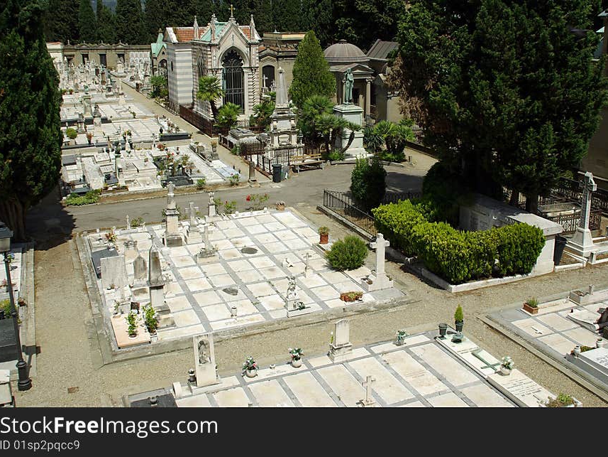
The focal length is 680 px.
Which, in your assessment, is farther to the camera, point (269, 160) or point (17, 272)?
point (269, 160)

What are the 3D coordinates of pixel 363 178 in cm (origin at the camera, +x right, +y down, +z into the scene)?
(266, -222, 3050)

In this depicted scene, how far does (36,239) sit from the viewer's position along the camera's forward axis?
2902cm

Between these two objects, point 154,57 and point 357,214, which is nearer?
point 357,214

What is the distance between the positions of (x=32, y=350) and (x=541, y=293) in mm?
16464

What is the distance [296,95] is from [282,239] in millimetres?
23806

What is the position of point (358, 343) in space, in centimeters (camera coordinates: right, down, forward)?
(161, 339, 2014)

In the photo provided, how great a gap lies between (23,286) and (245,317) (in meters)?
8.31

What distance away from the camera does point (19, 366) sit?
1774 centimetres

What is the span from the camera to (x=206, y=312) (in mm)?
21986

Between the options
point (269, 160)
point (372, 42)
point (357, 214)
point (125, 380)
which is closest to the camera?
point (125, 380)

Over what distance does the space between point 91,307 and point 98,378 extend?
4.72 m

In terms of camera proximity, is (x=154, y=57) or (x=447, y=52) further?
(x=154, y=57)

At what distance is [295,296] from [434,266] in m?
5.26

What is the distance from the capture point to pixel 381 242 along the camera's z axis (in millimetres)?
23202

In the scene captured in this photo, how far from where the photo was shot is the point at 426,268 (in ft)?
81.7

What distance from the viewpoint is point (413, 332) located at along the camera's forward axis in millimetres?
20733

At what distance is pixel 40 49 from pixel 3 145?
421 centimetres

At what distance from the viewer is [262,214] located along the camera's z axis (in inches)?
1258

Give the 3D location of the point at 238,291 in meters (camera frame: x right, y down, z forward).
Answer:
(-2.25, 2.18, 23.55)

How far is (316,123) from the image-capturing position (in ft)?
134

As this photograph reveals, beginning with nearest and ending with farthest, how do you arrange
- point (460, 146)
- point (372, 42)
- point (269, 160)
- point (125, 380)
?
point (125, 380), point (460, 146), point (269, 160), point (372, 42)

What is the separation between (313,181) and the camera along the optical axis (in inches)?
1491
